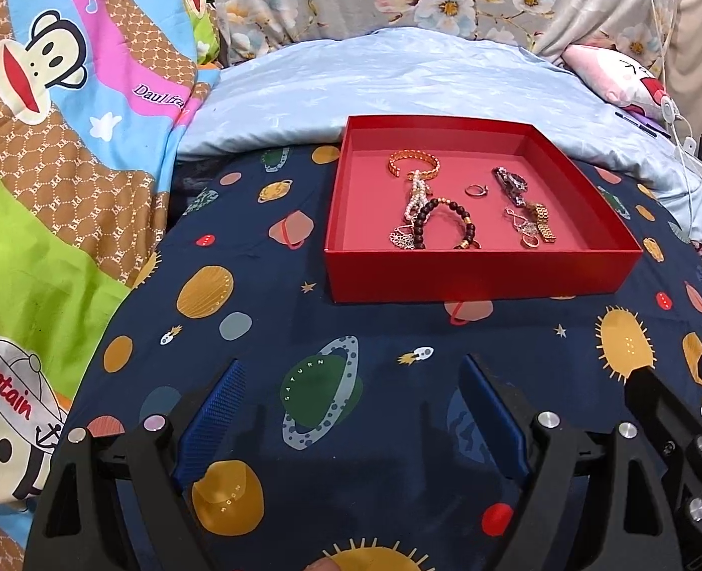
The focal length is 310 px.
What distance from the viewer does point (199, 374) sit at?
18.4cm

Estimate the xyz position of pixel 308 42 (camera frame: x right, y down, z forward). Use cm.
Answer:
(-14.6, -82.9, 81.2)

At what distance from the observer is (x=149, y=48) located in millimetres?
391

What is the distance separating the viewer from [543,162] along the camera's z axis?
0.976 ft

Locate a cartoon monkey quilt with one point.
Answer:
(48, 147)

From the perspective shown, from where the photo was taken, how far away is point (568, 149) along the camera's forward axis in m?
0.323

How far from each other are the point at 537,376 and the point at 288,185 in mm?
297

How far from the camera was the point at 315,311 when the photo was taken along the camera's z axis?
21.2cm

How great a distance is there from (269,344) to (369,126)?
27.7 centimetres

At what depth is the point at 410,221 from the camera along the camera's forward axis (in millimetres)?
263

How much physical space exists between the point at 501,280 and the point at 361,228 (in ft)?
0.415

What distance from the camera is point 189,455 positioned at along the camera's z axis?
62 millimetres

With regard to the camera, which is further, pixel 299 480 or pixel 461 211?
pixel 461 211

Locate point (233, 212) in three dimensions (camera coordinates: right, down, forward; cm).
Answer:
(-12.4, -7.6, 30.3)

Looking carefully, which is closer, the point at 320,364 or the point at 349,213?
the point at 320,364

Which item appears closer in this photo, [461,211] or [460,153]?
[461,211]

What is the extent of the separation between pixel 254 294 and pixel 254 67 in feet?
2.506

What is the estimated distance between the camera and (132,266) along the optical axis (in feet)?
0.951
